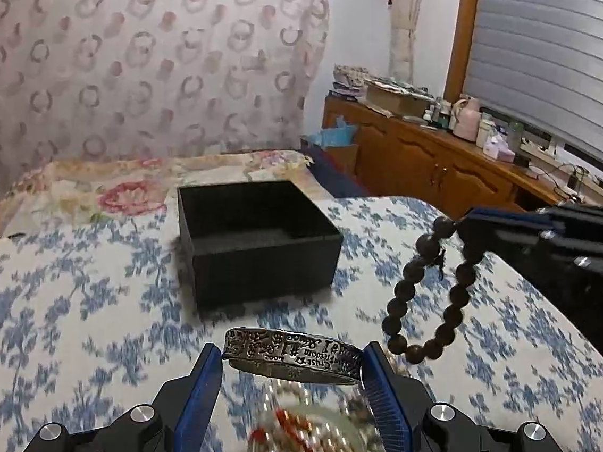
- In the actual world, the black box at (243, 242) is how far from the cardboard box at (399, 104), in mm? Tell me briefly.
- Roughly 1658 mm.
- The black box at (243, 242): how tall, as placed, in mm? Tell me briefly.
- Its top is 57 mm up.
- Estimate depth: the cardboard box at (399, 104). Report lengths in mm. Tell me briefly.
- About 1597 mm from the camera.
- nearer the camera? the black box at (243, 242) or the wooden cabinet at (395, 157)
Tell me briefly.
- Should be the black box.
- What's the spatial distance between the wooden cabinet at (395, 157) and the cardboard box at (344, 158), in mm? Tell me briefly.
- About 346 mm apart.
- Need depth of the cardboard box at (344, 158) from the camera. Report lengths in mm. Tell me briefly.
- 1922 mm from the camera.
